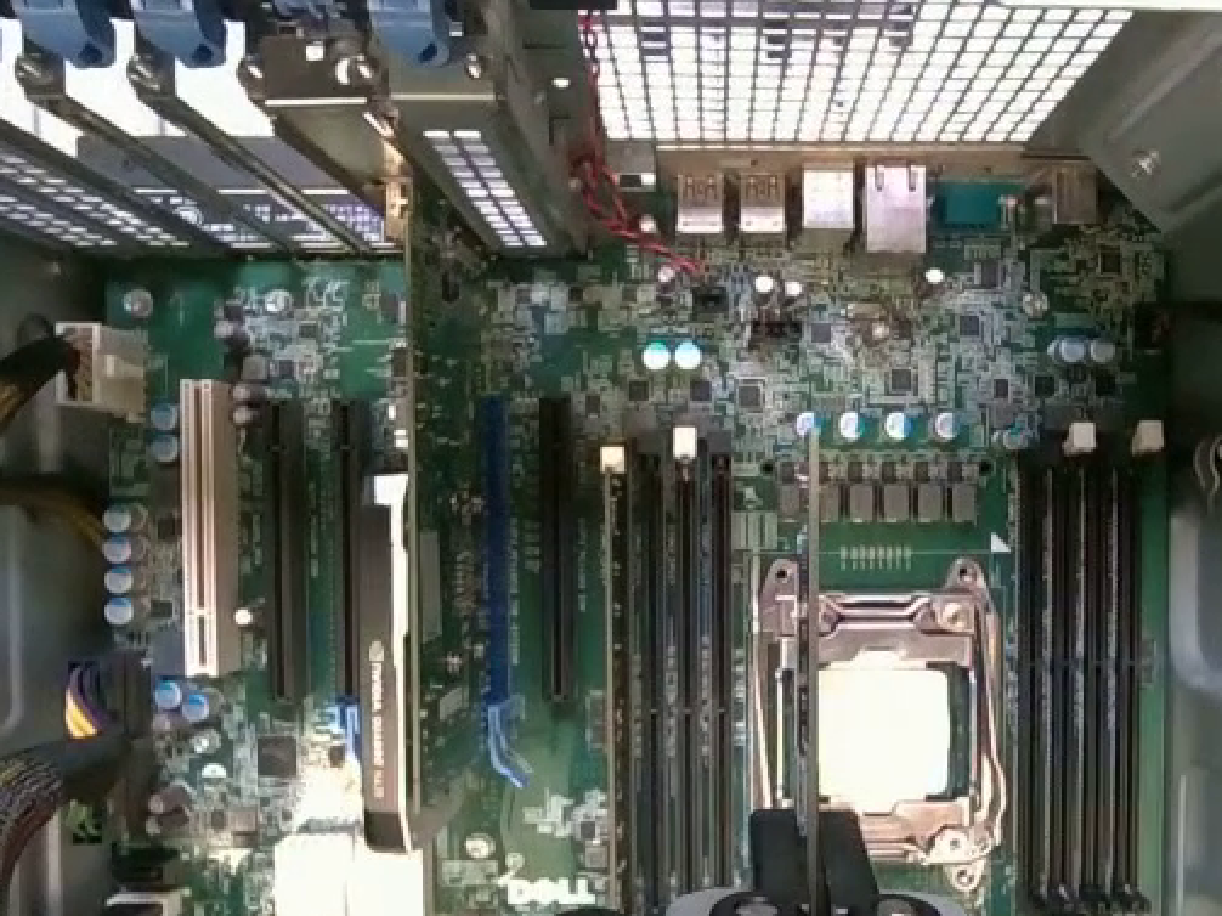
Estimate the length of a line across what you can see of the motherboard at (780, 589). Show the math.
Real span: about 31.8 cm
Endpoints: (123, 645), (1161, 558)
Span in the image = sqrt((1161 - 123)^2 + (645 - 558)^2) = 1042 px
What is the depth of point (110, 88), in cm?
18.0
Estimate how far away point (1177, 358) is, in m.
0.287
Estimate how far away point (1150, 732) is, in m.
0.294
